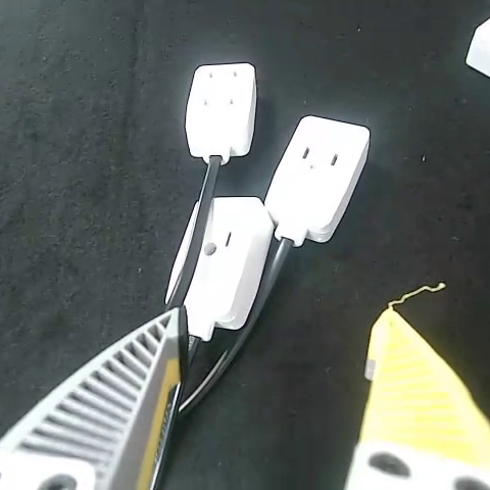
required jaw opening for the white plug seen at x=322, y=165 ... 1.2 inches
